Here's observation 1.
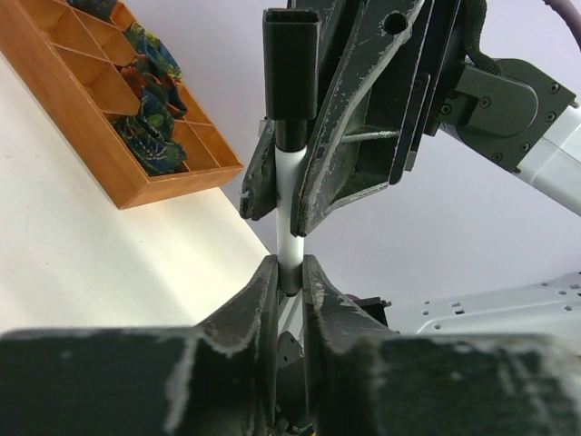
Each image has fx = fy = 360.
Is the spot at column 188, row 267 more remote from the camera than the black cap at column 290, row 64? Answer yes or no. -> Yes.
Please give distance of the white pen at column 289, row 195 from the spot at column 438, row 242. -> 55.3 cm
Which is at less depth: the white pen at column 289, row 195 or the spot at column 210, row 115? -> The white pen at column 289, row 195 sits closer.
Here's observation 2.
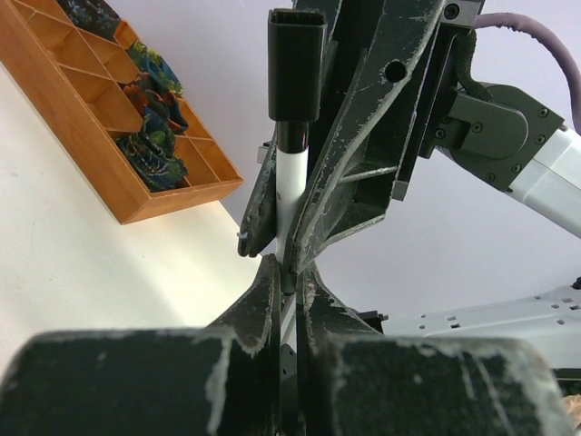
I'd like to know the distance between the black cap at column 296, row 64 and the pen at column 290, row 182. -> Close to 3.5 cm.
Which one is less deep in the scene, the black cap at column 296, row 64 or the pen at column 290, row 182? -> Pretty sure it's the black cap.
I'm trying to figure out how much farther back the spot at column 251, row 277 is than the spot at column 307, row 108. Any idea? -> Approximately 44.2 cm.
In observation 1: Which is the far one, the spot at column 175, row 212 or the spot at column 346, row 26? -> My answer is the spot at column 175, row 212.
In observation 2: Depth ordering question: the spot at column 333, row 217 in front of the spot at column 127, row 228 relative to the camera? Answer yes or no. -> Yes.
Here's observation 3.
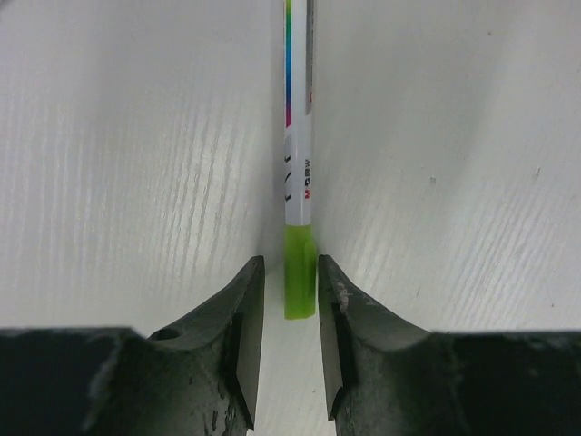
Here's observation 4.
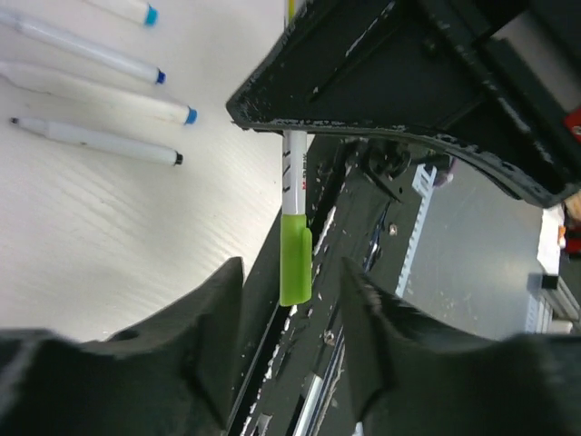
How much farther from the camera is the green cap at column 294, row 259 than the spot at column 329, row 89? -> Looks like 2.4 cm.
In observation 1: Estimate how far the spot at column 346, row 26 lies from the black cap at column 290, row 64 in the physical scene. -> Approximately 6.0 cm.
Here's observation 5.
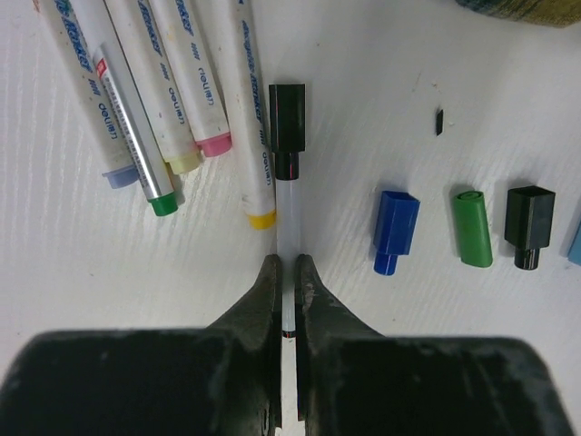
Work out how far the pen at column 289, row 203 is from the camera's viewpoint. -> Estimated at 13.3 cm.
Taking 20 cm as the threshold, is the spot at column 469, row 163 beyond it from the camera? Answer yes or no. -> No.
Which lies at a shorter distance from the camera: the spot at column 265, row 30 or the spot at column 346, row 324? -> Should be the spot at column 346, row 324.
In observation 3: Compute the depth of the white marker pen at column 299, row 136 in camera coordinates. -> Roughly 13.6 cm from the viewpoint.
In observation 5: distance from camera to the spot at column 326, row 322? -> The spot at column 326, row 322 sits about 8.1 cm away.
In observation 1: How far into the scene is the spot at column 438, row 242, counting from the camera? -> It's roughly 60.2 cm from the lens.
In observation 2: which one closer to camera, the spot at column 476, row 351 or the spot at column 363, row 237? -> The spot at column 476, row 351 is the nearer one.
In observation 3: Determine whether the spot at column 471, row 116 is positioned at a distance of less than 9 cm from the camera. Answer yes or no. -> No.
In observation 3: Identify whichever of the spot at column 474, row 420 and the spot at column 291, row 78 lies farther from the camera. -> The spot at column 291, row 78, it's more distant.
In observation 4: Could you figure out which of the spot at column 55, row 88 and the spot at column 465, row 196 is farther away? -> The spot at column 465, row 196.
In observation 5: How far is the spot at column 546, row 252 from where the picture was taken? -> About 15.5 cm.
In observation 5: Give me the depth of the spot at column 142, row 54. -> I'd estimate 11.4 cm.
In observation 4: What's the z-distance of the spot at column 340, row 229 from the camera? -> I'd estimate 31.3 cm.
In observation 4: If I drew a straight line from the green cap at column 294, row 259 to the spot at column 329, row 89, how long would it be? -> I get 6.7 cm.
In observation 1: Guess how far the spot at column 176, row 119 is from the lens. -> About 48.1 cm from the camera.
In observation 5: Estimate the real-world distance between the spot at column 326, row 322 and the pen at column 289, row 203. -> Straight line: 6.1 cm.
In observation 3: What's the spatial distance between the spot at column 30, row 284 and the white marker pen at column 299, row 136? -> It comes to 13.0 cm.
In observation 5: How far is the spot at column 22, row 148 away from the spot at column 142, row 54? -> Close to 6.1 cm.
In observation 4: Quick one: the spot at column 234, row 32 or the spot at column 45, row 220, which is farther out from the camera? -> The spot at column 234, row 32 is more distant.
